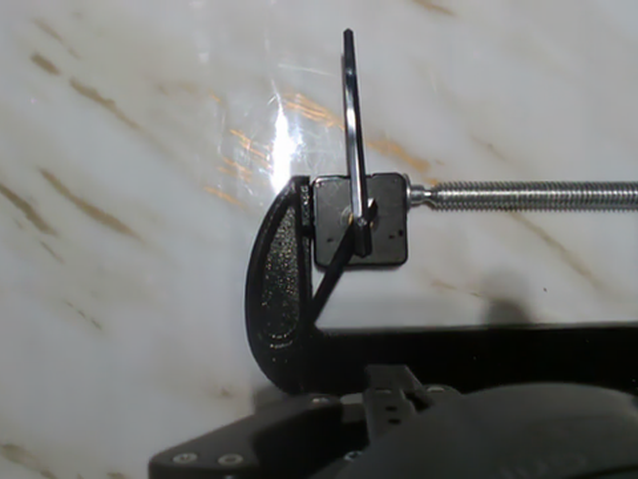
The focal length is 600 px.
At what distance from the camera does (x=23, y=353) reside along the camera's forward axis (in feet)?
1.220

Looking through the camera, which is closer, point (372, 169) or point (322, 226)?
point (322, 226)

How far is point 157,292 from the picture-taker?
0.375 m

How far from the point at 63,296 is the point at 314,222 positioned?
166 millimetres

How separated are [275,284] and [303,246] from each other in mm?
29

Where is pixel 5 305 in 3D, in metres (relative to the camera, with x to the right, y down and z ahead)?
(-0.198, 0.042, 0.371)

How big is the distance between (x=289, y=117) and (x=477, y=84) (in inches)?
4.70

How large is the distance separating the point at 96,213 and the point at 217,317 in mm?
101

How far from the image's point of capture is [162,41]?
375mm

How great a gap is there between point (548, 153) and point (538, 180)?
1.7cm

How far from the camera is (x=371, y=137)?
0.381m

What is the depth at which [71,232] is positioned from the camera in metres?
0.373

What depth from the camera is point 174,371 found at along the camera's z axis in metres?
0.376

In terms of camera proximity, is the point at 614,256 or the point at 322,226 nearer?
the point at 322,226

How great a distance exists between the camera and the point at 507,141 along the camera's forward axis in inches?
15.12

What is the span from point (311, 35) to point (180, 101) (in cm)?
9.3

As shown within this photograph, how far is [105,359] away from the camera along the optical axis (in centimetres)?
37.4

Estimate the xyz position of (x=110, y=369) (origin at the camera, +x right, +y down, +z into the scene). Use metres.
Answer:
(-0.132, 0.082, 0.374)

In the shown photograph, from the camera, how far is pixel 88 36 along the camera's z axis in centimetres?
37.3

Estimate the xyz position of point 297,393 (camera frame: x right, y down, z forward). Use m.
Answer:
(-0.014, 0.095, 0.370)
